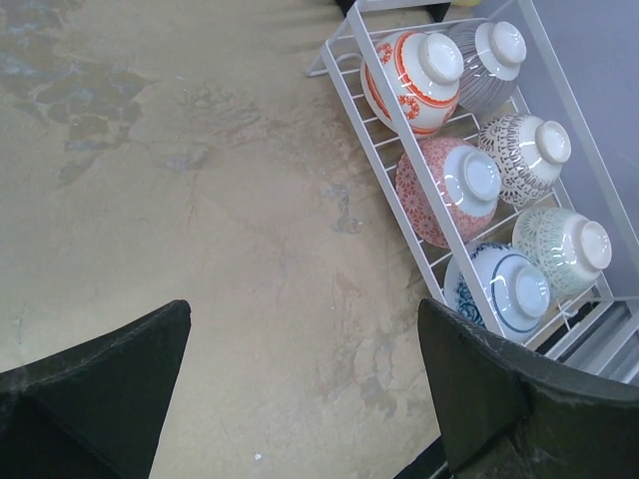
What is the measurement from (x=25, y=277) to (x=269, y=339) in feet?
0.626

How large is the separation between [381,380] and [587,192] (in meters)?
0.418

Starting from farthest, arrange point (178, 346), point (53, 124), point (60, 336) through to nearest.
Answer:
point (53, 124) → point (60, 336) → point (178, 346)

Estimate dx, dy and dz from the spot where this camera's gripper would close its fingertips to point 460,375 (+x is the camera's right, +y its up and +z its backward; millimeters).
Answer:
(45, -11, 44)

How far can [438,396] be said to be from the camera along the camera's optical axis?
12.2 centimetres

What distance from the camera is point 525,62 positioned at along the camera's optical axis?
1.833 feet

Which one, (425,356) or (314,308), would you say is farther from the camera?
(314,308)

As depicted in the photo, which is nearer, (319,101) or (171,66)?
(171,66)

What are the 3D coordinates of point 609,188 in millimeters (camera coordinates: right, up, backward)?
(334, 64, -449)

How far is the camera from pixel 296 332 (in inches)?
14.18

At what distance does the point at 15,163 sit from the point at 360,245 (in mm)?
301

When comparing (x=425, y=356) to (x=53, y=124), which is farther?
(x=53, y=124)

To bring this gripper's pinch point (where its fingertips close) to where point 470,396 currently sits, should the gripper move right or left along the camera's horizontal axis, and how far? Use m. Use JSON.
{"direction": "right", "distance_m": 0.045}

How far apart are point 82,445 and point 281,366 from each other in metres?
0.276

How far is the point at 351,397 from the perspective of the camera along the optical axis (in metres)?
0.373

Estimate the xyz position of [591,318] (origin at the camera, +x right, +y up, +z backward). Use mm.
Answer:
(367, -104, -527)

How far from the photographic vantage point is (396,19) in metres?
0.492

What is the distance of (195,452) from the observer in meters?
0.305

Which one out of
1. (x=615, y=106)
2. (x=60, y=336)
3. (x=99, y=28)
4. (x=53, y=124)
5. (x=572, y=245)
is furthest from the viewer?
(x=615, y=106)

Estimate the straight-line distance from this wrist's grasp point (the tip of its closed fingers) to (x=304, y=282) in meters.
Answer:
0.225

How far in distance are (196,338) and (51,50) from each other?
262 mm

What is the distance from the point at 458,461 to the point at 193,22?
1.350 feet

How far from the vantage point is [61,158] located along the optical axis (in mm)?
300

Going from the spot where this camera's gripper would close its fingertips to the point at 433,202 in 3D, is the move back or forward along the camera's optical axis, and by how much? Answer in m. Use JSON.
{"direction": "forward", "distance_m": 0.180}

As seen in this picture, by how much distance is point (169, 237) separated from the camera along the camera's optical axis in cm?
32.6

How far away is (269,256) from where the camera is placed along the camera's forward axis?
1.186ft

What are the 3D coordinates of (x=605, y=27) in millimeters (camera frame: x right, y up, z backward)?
(345, 265, -473)
